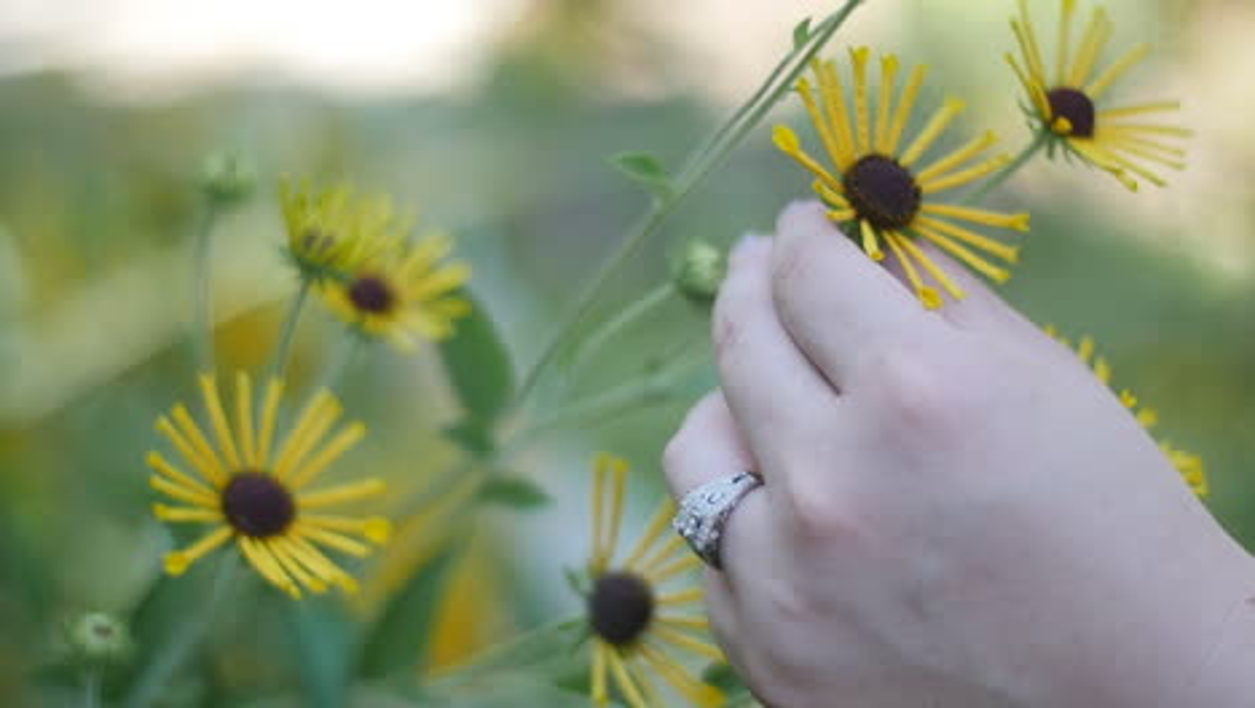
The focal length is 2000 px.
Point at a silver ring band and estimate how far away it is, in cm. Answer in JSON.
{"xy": [711, 513], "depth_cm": 37.4}
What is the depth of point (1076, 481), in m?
0.347
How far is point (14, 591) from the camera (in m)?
0.513
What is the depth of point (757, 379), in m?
0.370
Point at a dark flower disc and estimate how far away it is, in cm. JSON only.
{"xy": [883, 191], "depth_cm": 39.1}
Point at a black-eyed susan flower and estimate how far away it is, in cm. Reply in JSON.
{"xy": [899, 175], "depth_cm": 38.9}
